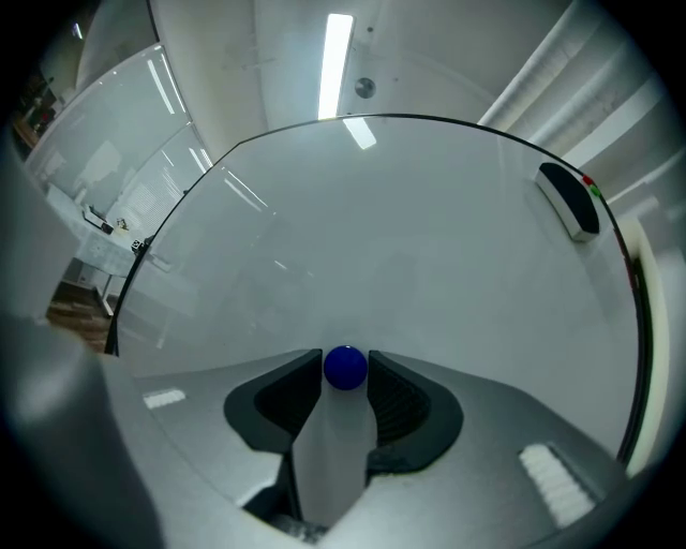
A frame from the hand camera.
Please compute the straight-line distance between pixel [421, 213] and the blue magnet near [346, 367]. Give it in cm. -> About 14.7 centimetres
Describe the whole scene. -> A wide-angle view from a gripper shows its dark fingers around a small round blue object against a glossy white board. A black and white eraser-like object is on the board's upper right, with small red and green items beside it. Ceiling lights, pale curtains and part of a room are visible around the board.
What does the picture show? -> A gripper with dark fingers holds or reaches for a round blue object at a glossy white board in an indoor room.
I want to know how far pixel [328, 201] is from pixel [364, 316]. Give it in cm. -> About 13.6 centimetres
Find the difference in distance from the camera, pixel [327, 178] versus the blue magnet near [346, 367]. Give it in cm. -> About 10.1 centimetres
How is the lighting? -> Bright overhead lighting with reflections
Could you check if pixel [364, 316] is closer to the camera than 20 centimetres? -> Yes
